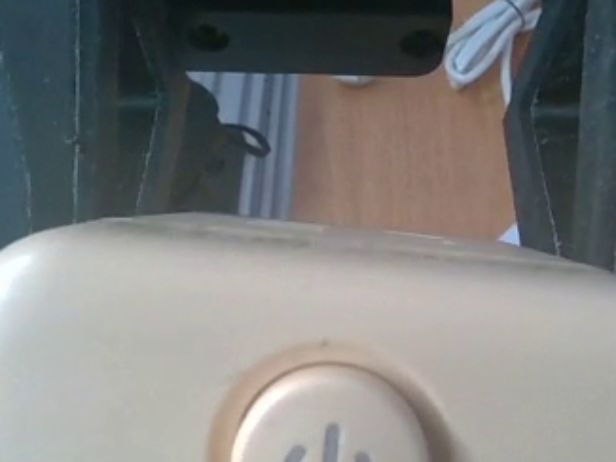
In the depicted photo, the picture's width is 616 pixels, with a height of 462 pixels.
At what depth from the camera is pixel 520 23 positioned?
0.622 m

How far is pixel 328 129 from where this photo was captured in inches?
24.78

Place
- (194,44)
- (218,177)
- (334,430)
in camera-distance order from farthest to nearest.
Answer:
1. (218,177)
2. (194,44)
3. (334,430)

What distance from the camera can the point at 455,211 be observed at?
1.821 ft

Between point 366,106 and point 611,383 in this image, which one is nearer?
point 611,383

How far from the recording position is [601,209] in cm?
8.7

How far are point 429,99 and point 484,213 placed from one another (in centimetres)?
12.6

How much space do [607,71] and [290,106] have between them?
577 millimetres

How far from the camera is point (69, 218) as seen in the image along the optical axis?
86 mm

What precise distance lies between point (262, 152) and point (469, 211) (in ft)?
0.584

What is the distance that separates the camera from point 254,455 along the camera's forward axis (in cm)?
4.6

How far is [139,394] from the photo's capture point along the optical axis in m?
0.049

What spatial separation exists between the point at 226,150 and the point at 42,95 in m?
0.546

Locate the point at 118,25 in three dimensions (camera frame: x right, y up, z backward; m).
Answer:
(-0.024, 0.026, -0.096)

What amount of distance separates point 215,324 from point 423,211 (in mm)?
522

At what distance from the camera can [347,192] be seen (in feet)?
1.925

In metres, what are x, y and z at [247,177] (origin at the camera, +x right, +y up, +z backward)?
(-0.050, 0.044, -0.615)

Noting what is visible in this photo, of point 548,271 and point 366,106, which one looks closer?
point 548,271

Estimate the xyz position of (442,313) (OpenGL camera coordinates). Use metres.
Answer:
(0.009, -0.005, -0.047)

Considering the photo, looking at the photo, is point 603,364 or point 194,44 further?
point 194,44

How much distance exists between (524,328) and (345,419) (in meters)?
0.013

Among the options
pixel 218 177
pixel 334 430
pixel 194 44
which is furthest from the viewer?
pixel 218 177

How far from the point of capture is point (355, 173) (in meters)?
0.597
